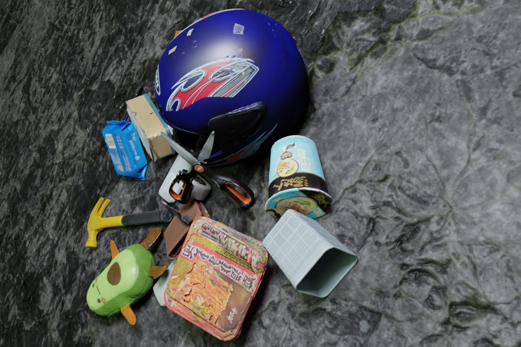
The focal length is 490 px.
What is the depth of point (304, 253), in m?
0.734
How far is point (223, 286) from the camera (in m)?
0.838
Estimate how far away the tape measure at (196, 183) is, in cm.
101.7
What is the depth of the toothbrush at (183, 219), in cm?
103.7
